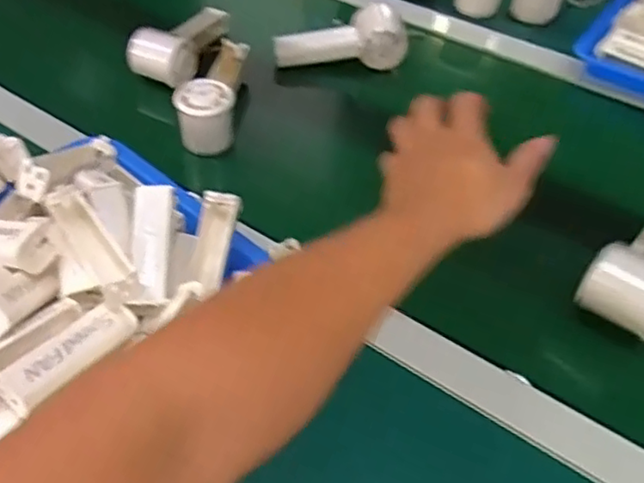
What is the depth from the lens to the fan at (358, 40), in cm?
74.4
